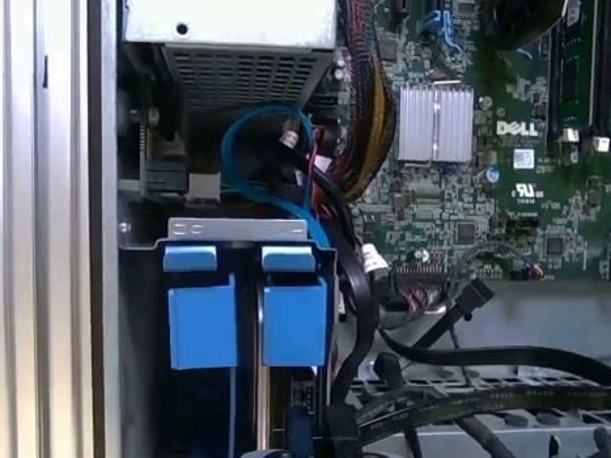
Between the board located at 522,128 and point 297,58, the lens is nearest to point 297,58.
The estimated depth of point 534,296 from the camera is 337 millimeters.
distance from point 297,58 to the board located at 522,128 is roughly 206 millimeters
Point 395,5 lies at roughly 305 millimeters from the camera.
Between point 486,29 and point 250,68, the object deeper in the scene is point 486,29.
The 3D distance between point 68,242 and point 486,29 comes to 278 millimeters.
